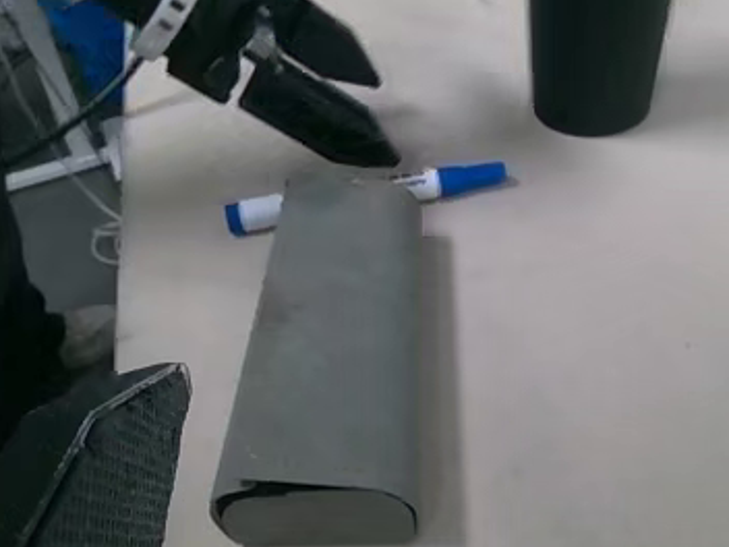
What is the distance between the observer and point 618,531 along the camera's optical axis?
238mm

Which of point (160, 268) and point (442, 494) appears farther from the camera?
point (160, 268)

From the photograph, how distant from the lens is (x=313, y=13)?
1.275 feet

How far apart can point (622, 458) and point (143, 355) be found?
18.6 centimetres

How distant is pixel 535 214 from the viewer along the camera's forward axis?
1.171ft

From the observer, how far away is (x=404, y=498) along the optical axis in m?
0.232

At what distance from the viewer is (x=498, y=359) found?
0.297m

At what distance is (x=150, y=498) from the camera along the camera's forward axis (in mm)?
87

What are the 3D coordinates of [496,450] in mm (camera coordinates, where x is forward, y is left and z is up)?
(267, -44, -59)

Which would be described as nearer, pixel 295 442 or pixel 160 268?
pixel 295 442

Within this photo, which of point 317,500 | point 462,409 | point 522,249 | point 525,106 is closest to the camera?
point 317,500

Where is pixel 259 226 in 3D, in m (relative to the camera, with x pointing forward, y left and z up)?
(0.370, 0.046, 0.020)

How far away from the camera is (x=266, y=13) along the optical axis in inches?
14.52

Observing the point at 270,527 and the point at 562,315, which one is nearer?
the point at 270,527

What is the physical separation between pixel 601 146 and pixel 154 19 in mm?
207

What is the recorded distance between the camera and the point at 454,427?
276 millimetres

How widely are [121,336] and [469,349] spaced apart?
0.142 metres

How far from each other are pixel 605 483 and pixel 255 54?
23.4 cm

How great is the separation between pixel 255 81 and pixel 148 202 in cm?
8.2

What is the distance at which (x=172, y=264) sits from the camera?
36.5cm

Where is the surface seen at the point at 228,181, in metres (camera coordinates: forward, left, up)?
(0.405, 0.065, 0.044)

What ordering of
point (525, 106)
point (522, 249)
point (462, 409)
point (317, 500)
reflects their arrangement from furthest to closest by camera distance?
point (525, 106)
point (522, 249)
point (462, 409)
point (317, 500)

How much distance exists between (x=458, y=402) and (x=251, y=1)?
198mm
